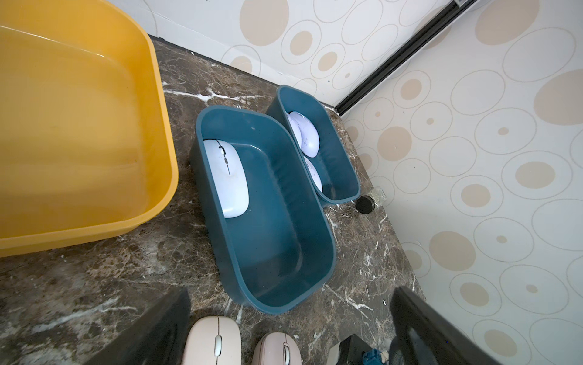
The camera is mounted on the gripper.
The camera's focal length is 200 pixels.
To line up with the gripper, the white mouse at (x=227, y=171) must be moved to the right in this image.
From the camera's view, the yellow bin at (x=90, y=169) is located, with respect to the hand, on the left.
